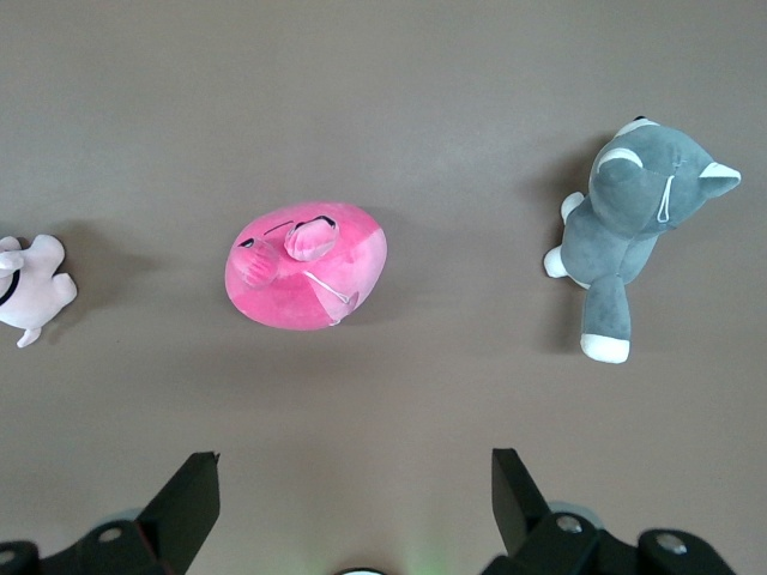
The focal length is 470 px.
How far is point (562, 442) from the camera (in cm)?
65.6
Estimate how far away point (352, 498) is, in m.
0.676
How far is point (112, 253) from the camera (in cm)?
61.8
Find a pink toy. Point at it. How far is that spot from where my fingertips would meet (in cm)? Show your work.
Where the fingertips would meet: pixel (355, 458), depth ~ 16.4 cm
Pink toy: pixel (305, 264), depth ~ 46.1 cm
Forward = object depth - fingertip depth = 46.1 - 16.4 = 29.7 cm
Right of the fingertips ~ -7.0 cm
Down from the fingertips ~ -8.5 cm
Distance = sqrt(forward**2 + right**2 + down**2) = sqrt(29.7**2 + (-7.0)**2 + (-8.5)**2) = 31.7 cm
